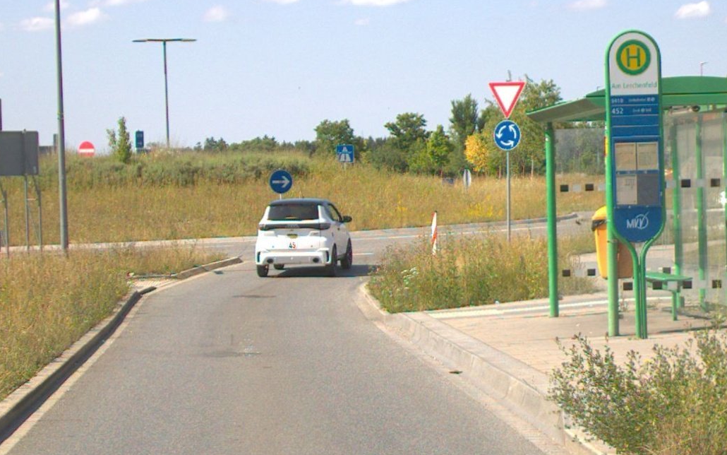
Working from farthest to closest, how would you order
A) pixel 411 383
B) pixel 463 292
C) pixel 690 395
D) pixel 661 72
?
pixel 463 292, pixel 661 72, pixel 411 383, pixel 690 395

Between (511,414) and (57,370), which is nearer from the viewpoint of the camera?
(511,414)

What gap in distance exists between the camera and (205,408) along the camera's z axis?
1914 centimetres

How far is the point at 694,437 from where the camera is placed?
1312cm

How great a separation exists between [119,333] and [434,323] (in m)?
3.96

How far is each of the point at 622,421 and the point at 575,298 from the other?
49.2ft

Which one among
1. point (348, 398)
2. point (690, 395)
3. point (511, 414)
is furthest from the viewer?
point (348, 398)

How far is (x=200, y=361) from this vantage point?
25.2 m

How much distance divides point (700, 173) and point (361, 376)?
7380mm

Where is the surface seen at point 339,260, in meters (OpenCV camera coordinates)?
(-0.45, 0.61, 45.89)

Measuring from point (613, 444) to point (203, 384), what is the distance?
881cm

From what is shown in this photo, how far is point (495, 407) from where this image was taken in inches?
747

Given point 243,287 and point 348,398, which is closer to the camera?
point 348,398

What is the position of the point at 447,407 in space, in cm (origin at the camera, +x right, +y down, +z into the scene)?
(66, 141, 1906)

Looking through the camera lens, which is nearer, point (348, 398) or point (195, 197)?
point (348, 398)

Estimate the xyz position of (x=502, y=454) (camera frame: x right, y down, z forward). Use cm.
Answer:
(88, 143, 1529)

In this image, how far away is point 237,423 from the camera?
696 inches

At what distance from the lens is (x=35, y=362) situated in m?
22.0

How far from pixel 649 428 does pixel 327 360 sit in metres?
11.8

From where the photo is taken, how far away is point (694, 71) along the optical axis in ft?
76.1

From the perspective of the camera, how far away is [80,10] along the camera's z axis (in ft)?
155

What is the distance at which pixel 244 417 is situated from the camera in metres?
18.2

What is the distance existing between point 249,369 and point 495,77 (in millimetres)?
24839
